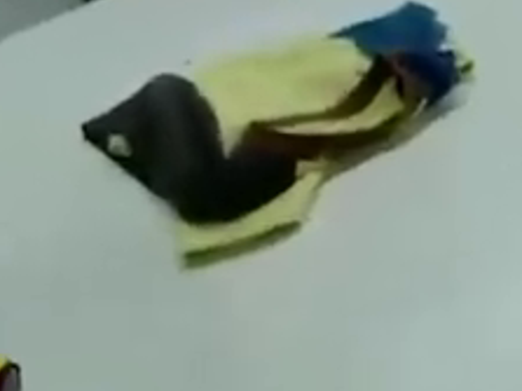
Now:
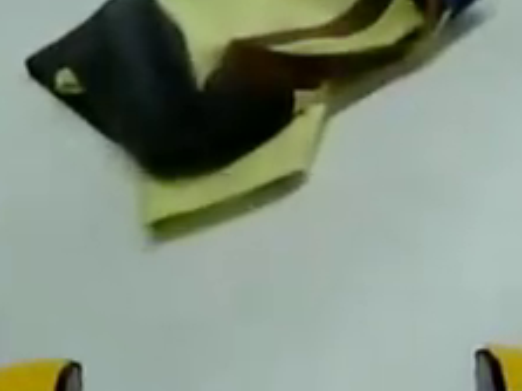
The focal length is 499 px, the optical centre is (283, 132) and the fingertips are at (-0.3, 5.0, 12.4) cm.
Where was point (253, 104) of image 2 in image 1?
[264, 171]
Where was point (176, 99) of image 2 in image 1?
[207, 164]
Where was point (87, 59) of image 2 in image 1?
[136, 129]
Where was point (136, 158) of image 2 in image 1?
[174, 207]
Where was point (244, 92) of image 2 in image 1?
[258, 161]
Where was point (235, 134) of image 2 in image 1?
[249, 193]
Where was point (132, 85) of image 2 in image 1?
[173, 152]
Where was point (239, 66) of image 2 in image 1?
[255, 142]
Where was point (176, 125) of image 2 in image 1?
[206, 184]
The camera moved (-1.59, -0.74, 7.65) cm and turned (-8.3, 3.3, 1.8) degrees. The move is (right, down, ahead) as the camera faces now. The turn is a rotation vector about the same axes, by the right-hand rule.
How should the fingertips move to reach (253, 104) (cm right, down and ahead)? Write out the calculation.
Match in image 1: (264, 171)
Lens distortion: small
Corrected for the turn = (264, 171) rotated by (8.3, -3.3, -1.8) degrees = (235, 100)
Shift in x = 235 - 253 = -18 px
Pixels from centre = 235 - 283 = -48 px
Depth = (focal length * move right - pixels from centre * move ahead) / shift = (499 * (-1.59) - (-48) * 7.65) / (-18) = (-793.41 - (-367.2)) / (-18) = -426.21 / (-18) = 23.7 cm
Right of the camera = (x - centre x) * depth / focal length = (253 - 283) * 23.7 / 499 = -1.4 cm
Down from the camera = (y - centre y) * depth / focal length = (104 - 132) * 23.7 / 499 = -1.3 cm
Offset = (right, down, depth) - fingertips = (-1.4, -1.3, 23.7) - (-0.3, 5.0, 12.4) = (-1.1, -6.3, 11.3) cm
Between the fingers? no
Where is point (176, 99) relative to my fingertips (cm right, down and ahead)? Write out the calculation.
Match in image 1: (207, 164)
Lens distortion: small
Corrected for the turn = (207, 164) rotated by (8.3, -3.3, -1.8) degrees = (177, 94)
Shift in y = 94 - 99 = -5 px, too small to triangulate
Depth: about 25.0 cm
Right of the camera = (x - centre x) * depth / focal length = (176 - 283) * 25.0 / 499 = -5.4 cm
Down from the camera = (y - centre y) * depth / focal length = (99 - 132) * 25.0 / 499 = -1.7 cm
Offset = (right, down, depth) - fingertips = (-5.4, -1.7, 25.0) - (-0.3, 5.0, 12.4) = (-5.1, -6.7, 12.6) cm
Between the fingers? no
